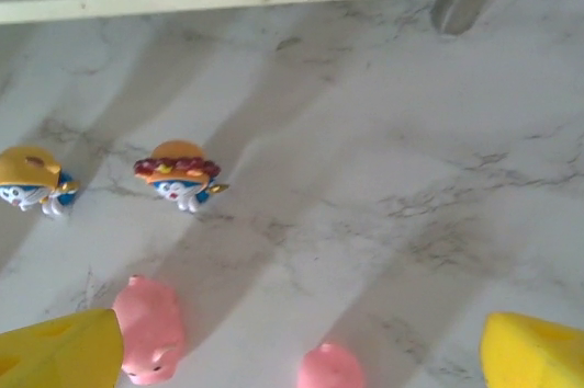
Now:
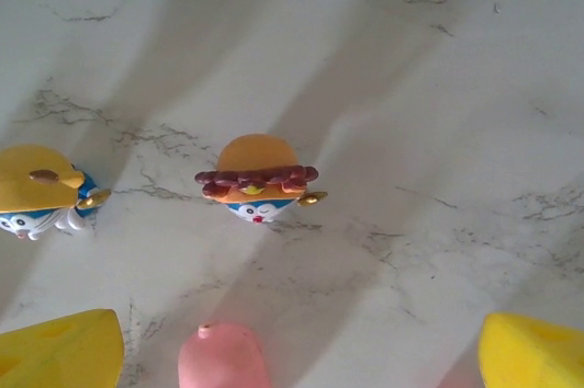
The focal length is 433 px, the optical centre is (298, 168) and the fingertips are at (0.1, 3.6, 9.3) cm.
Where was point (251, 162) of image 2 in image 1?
[168, 153]
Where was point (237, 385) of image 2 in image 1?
[151, 320]
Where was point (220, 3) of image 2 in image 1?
[173, 62]
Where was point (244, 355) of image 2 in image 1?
[160, 301]
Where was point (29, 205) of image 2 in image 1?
[22, 180]
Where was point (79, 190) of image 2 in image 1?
[59, 178]
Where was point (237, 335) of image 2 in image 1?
[158, 287]
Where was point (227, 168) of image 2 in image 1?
[153, 157]
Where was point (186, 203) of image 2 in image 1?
[137, 198]
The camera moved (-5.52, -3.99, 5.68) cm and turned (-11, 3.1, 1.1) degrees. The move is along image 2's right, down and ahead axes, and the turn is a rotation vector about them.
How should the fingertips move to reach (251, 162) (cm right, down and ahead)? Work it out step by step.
Same point in image 1: (168, 153)
Lens distortion: small
With the camera's turn undone = (168, 153) rotated by (11, -3.1, -1.1) degrees = (137, 70)
Shift in x = 137 - 251 = -114 px
Pixels from centre = 137 - 298 = -161 px
Depth = (focal length * move right - pixels from centre * move ahead) / shift = (433 * (-5.52) - (-161) * 5.68) / (-114) = (-2390.16 - (-914.48)) / (-114) = -1475.68 / (-114) = 12.9 cm
Right of the camera = (x - centre x) * depth / focal length = (251 - 298) * 12.9 / 433 = -1.4 cm
Down from the camera = (y - centre y) * depth / focal length = (162 - 168) * 12.9 / 433 = -0.2 cm
Offset = (right, down, depth) - fingertips = (-1.4, -0.2, 12.9) - (0.1, 3.6, 9.3) = (-1.5, -3.8, 3.6) cm
Would closing now pinch that exact spot? no
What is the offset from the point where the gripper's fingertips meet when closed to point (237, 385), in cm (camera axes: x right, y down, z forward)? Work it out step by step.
Same point in image 1: (151, 320)
Lens distortion: small
With the camera's turn undone = (151, 320) rotated by (11, -3.1, -1.1) degrees = (134, 236)
Shift in y = 236 - 385 = -149 px
Pixels from centre = 236 - 168 = 68 px
Depth = (focal length * move down - pixels from centre * move ahead) / shift = (433 * (-3.99) - 68 * 5.68) / (-149) = (-1727.67 - 386.24) / (-149) = -2113.91 / (-149) = 14.2 cm
Right of the camera = (x - centre x) * depth / focal length = (237 - 298) * 14.2 / 433 = -2.0 cm
Down from the camera = (y - centre y) * depth / focal length = (385 - 168) * 14.2 / 433 = 7.1 cm
Offset = (right, down, depth) - fingertips = (-2.0, 7.1, 14.2) - (0.1, 3.6, 9.3) = (-2.1, 3.5, 4.9) cm
Would closing now pinch that exact spot? no
